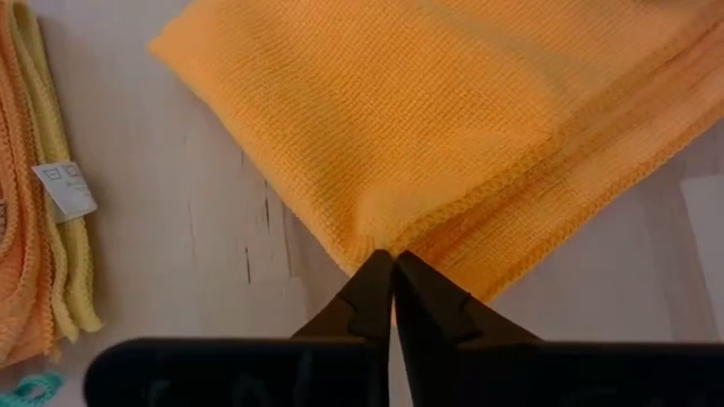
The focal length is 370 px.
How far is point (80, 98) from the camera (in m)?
0.158
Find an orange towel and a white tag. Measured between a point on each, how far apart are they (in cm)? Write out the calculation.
Orange towel: at (446, 123), depth ≈ 12.0 cm
White tag: at (61, 176), depth ≈ 13.6 cm
Gap in the image plane ≈ 14.1 cm
Depth gap = 13.6 - 12.0 = 1.6 cm
Total distance = √(gap in the image plane² + depth gap²) = √(14.1² + 1.6²) = 14.2 cm
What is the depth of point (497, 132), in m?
0.117
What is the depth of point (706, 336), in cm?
12.4
